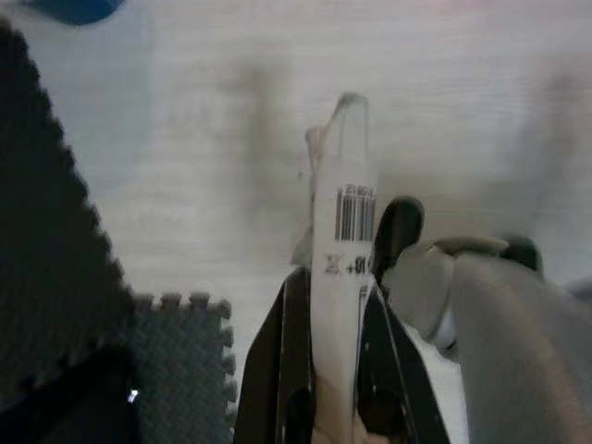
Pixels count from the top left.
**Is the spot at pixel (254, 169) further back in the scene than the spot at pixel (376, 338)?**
yes

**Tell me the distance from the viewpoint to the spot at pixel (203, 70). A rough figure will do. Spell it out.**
sixty centimetres

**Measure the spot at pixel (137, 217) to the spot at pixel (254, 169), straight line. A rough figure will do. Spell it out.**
twenty-two centimetres

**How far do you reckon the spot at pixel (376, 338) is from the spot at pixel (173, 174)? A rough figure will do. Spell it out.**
sixty-one centimetres

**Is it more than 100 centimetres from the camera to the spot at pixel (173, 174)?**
no

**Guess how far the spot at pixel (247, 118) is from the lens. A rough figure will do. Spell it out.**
sixty-one centimetres

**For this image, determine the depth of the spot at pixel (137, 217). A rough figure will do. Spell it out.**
sixty-four centimetres

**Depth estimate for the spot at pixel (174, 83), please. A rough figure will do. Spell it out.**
sixty-one centimetres

